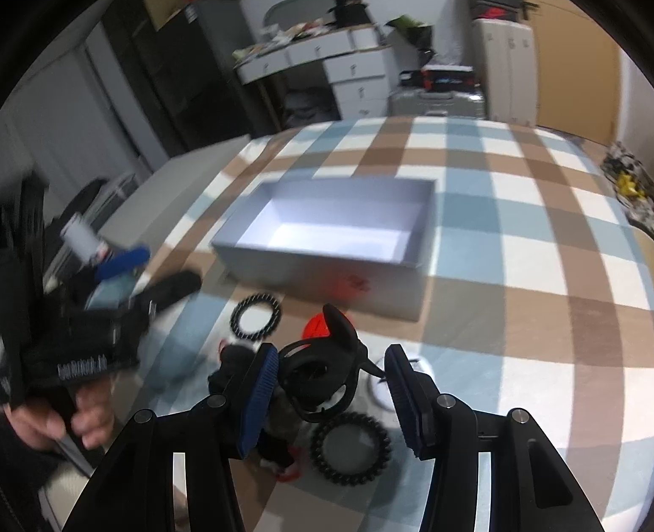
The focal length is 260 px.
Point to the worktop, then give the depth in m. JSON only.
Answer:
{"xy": [515, 224], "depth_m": 0.217}

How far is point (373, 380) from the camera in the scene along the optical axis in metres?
0.166

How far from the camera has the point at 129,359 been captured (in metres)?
0.084

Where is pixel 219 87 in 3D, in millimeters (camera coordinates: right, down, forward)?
(-769, -1292, 1437)

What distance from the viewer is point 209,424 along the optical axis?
59 millimetres

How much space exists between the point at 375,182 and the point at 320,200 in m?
0.064

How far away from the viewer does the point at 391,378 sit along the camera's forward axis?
0.093 meters

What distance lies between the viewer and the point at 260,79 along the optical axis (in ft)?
4.767

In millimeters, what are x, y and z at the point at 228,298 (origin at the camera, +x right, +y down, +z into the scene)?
(-104, 33, 261)

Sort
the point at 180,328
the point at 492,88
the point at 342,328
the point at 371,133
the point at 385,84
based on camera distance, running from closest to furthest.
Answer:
the point at 342,328 → the point at 180,328 → the point at 371,133 → the point at 492,88 → the point at 385,84

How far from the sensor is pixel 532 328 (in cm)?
14.9

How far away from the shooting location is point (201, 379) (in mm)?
203

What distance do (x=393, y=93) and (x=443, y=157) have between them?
0.994 m

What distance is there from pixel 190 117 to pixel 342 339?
241.4cm

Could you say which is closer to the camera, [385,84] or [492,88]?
[492,88]

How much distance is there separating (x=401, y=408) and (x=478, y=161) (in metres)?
0.355

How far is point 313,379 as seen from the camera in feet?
0.374

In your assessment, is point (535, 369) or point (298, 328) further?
point (298, 328)
